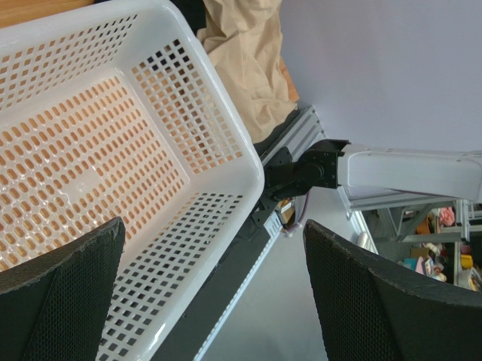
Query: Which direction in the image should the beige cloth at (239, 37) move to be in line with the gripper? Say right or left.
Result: left
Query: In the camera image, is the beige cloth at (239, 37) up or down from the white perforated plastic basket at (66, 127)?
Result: up
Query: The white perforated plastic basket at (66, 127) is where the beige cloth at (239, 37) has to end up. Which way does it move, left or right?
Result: left
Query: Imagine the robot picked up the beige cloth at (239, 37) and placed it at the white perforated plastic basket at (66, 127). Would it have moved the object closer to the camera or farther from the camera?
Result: closer
